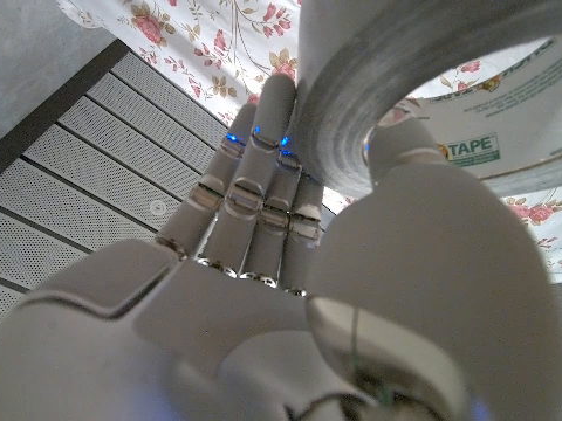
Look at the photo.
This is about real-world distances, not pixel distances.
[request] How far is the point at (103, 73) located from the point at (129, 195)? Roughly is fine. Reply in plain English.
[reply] Straight line: 46 cm.
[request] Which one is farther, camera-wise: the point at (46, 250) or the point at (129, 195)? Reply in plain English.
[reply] The point at (129, 195) is the farther one.
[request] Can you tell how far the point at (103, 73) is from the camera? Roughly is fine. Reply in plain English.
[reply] Close to 100 cm.
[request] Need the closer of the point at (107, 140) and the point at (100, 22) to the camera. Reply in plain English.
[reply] The point at (100, 22) sits closer.
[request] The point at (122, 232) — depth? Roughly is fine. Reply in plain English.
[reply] Approximately 101 cm.
